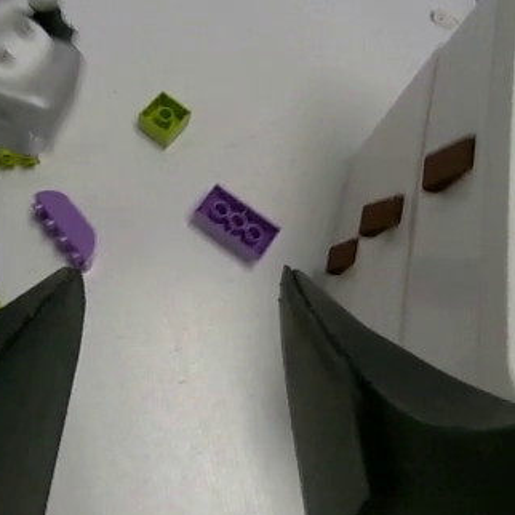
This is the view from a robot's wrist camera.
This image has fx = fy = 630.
Does the right side of the frame lie nearer to the green brick at (163, 120) than the left side does? -> no
Suppose the planner flips the frame vertically. Which side, left or right, holds the green brick at (163, 120)? -> left
